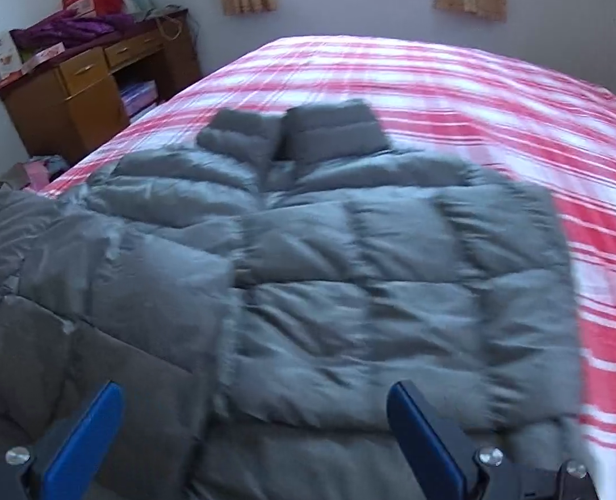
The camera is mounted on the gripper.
Is the surface at x=490, y=49 less than 67 centimeters out from the lens?
A) Yes
B) No
B) No
Is the surface at x=327, y=351 less than 30 centimeters out from the lens?
A) No
B) Yes
B) Yes
Is the surface at x=80, y=424 less than 4 centimeters out from the lens?
A) Yes
B) No
B) No
Is the surface at x=100, y=334 less than 7 centimeters out from the lens?
A) No
B) Yes
A) No
Is the surface at x=209, y=462 less than 8 centimeters out from the lens?
A) No
B) Yes
A) No
Is the surface at x=147, y=427 less than 9 centimeters out from the lens?
A) No
B) Yes
A) No
What distance separates the surface at x=512, y=190 from the camera?
A) 24 centimeters
B) 46 centimeters
A) 24 centimeters
